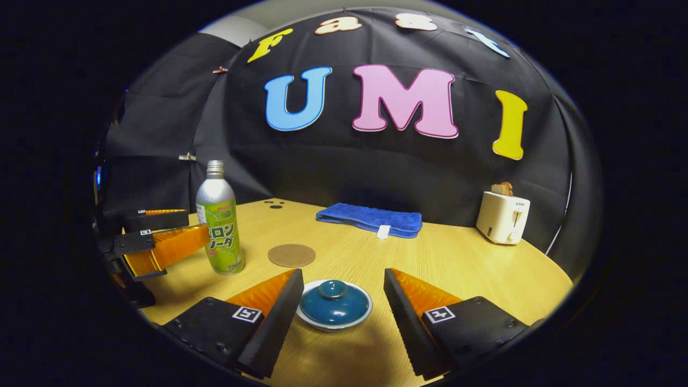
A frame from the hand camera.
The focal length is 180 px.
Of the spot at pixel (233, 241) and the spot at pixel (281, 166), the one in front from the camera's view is the spot at pixel (233, 241).
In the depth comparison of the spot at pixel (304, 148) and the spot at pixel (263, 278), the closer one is the spot at pixel (263, 278).
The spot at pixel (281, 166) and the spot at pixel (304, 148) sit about 15.9 centimetres from each other.
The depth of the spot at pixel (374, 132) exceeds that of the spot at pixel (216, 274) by 38.1 centimetres.
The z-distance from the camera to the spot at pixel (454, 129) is 47.2 centimetres.
